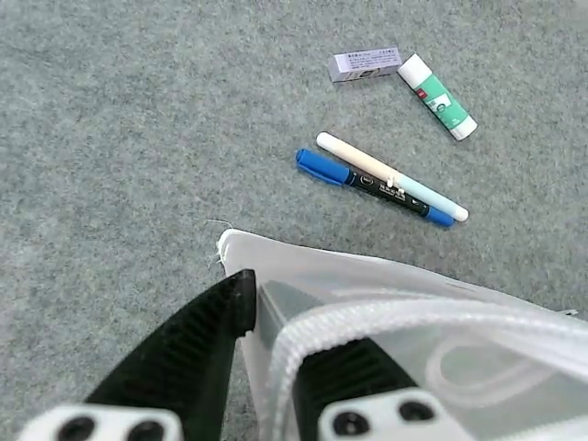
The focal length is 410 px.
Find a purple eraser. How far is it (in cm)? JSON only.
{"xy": [365, 64], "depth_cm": 30.3}
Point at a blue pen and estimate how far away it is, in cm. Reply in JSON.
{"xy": [372, 186], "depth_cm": 29.7}
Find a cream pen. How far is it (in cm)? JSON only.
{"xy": [392, 177], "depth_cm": 29.8}
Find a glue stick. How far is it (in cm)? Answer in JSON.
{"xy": [436, 96], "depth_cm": 31.4}
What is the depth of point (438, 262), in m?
0.312
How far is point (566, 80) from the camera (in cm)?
36.6
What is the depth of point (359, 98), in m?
0.304
